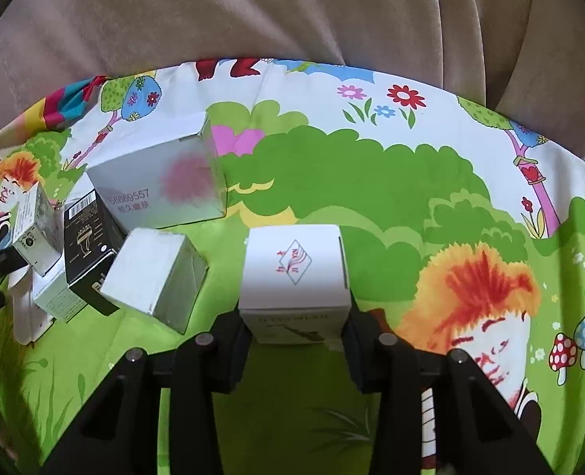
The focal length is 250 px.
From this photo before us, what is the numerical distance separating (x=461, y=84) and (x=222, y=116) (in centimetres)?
28.7

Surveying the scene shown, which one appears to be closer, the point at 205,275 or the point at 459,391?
the point at 459,391

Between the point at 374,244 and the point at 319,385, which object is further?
the point at 374,244

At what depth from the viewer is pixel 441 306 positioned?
0.382 ft

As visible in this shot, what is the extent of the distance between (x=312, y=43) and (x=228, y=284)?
273mm

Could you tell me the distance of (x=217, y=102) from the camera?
258 mm

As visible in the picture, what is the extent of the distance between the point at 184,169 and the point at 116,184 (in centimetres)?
4.8

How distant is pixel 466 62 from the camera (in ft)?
0.531

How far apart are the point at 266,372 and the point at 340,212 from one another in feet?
0.359

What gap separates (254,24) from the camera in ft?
0.658

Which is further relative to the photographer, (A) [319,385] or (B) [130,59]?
(B) [130,59]

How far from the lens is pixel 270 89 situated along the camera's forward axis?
241mm

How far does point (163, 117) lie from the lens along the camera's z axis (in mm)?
282

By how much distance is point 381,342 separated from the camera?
0.073 meters

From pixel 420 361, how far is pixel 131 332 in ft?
0.475

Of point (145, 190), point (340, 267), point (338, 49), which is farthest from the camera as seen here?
point (338, 49)

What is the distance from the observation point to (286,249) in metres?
0.095

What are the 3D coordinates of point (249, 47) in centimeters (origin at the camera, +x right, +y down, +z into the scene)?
(-5.5, -23.7, 23.4)

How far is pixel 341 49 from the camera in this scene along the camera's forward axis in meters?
0.217

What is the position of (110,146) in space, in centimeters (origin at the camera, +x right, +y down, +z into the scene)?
(-12.1, -5.9, 12.0)

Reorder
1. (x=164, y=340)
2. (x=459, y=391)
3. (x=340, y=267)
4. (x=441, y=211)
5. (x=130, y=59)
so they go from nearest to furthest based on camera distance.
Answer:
(x=459, y=391) → (x=340, y=267) → (x=164, y=340) → (x=441, y=211) → (x=130, y=59)

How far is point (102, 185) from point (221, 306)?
0.357ft

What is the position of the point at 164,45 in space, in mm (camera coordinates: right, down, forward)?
(-186, -275, 233)
